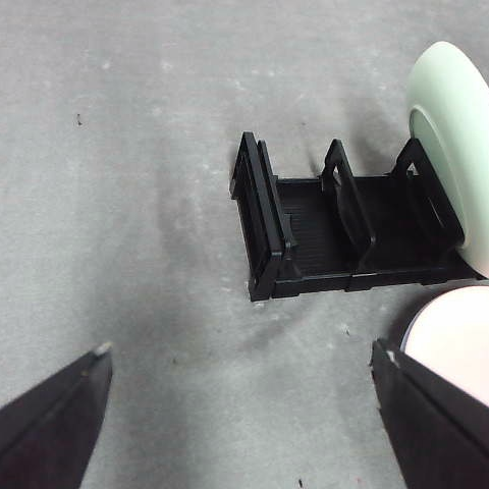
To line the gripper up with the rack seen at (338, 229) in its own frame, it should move 8.8 centimeters right and 6.6 centimeters down.
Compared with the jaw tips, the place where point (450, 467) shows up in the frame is lower.
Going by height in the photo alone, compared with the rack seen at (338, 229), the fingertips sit lower.
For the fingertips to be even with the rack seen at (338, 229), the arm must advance 30.4 centimeters.
